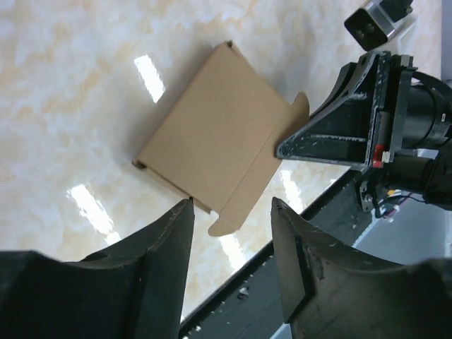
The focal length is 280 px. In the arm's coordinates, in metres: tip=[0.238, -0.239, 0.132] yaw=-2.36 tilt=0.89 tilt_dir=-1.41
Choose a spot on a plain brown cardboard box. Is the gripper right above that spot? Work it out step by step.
Plain brown cardboard box: at (210, 148)
Going straight down, the gripper lands at: (167, 177)
Error right in the image ~ 0.038 m
Error up in the image ~ 0.021 m
Image right, in the arm's axes = (cos(yaw), sin(yaw)) = (cos(-2.36), sin(-2.36)) = (-0.710, -0.704)
Image up, in the arm's axes = (-sin(yaw), cos(yaw)) = (0.704, -0.710)
Move = error right * image right + error up * image up = 0.038 * (-0.710, -0.704) + 0.021 * (0.704, -0.710) = (-0.012, -0.042) m
Goal = tip + move = (0.238, -0.239) + (-0.012, -0.042) = (0.226, -0.281) m
Distance to move = sqrt((-0.012)**2 + (-0.042)**2) = 0.044 m
Lined up (within 0.02 m)? 0.044 >= 0.02, so no
